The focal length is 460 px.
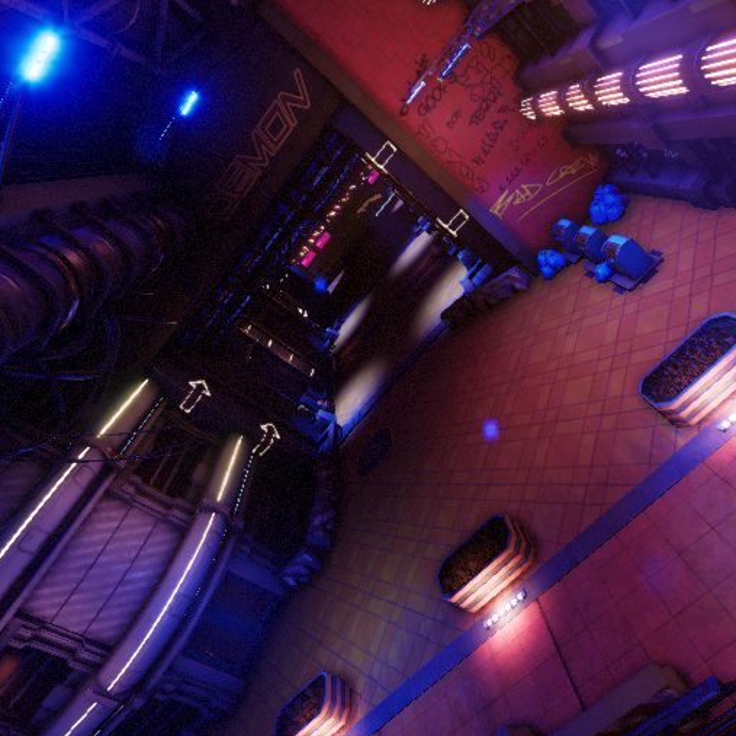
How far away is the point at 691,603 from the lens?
23.6 ft

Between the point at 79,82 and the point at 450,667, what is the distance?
2078cm

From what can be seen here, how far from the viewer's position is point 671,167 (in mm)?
12646

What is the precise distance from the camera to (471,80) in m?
14.3

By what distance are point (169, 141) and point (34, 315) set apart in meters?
9.33

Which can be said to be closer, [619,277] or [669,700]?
[669,700]

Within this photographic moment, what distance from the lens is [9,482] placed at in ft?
48.8

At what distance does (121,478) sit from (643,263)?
17952 millimetres

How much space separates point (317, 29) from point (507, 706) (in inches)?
693

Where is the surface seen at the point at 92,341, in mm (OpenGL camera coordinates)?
(-11152, 1136, -19569)

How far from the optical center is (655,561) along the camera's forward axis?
7986 mm

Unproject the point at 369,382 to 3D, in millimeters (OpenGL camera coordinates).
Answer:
(166, -706, -25143)

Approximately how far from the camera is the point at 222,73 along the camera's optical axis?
51.7 ft

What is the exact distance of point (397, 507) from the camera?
1578cm

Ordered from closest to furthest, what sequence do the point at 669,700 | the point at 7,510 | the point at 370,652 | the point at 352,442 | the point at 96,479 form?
the point at 669,700, the point at 370,652, the point at 7,510, the point at 96,479, the point at 352,442

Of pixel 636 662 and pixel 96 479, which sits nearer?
pixel 636 662

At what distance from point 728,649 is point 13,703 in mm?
21048

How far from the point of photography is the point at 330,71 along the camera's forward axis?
45.7 ft

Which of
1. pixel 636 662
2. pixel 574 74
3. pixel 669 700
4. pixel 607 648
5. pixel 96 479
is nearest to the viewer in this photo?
pixel 669 700

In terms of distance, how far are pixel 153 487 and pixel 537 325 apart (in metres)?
15.0

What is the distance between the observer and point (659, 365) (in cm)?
914

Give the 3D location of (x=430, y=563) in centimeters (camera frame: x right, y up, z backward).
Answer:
(174, -527, -1278)

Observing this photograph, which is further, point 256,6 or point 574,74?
point 256,6
